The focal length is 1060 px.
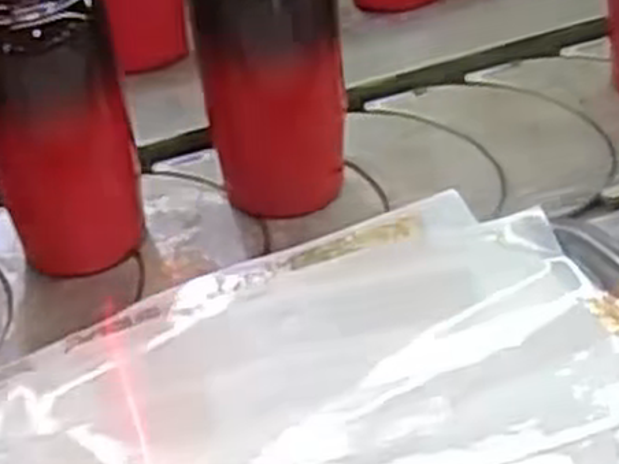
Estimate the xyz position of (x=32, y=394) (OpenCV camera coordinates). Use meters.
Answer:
(-0.127, 0.074, 0.486)

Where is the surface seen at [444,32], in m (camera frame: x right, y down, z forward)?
(0.099, -0.148, 0.784)

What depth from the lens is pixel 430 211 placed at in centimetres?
55.6

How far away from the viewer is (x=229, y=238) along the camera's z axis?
63.0cm

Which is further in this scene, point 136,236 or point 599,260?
point 136,236

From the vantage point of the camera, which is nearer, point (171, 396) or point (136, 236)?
point (171, 396)

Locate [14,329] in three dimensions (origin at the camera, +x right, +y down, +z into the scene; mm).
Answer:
(-162, 53, 581)

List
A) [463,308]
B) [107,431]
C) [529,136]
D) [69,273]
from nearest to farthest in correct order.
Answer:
1. [107,431]
2. [463,308]
3. [69,273]
4. [529,136]

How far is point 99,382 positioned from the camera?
1.605ft

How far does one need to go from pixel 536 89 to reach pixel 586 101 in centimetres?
3.5

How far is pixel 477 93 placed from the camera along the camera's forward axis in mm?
738

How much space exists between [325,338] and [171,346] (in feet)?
0.238

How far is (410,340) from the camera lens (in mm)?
501

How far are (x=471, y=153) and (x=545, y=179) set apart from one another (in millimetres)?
53

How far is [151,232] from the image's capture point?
2.092 feet

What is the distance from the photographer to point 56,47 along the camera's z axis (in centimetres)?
53.7

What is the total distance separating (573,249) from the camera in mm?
541

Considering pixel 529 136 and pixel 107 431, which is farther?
pixel 529 136

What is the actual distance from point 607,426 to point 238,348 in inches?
6.51

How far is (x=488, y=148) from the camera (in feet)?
2.248

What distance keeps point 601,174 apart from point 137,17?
0.361m

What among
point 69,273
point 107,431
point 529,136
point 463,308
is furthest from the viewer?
point 529,136

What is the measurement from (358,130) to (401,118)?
0.114 ft
